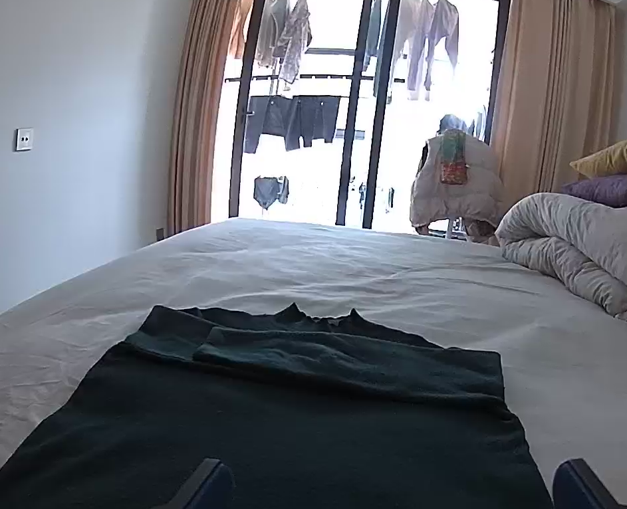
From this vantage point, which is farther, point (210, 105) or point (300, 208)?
point (300, 208)

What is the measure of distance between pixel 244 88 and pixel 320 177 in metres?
0.878

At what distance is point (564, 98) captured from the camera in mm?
2091

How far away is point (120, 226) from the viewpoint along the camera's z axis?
7.108 feet

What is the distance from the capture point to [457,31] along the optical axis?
252.9cm

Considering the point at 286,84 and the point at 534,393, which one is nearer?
the point at 534,393

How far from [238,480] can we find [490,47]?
9.979 feet

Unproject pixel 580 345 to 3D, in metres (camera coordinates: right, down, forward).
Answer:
(0.473, 0.145, 0.601)

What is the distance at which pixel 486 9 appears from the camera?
2393mm

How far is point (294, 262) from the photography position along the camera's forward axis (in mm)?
1032

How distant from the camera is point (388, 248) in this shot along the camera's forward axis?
4.394ft

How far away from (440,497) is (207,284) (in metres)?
0.615

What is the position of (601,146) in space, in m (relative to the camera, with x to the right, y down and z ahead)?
(1.783, -0.818, 2.115)

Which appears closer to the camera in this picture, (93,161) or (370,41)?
(93,161)

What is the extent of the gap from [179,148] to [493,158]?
1.972 metres

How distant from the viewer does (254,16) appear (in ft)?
8.700

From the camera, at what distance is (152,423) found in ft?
1.066

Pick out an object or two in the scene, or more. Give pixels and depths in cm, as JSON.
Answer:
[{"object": "bed", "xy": [625, 391], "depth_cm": 44.0}]
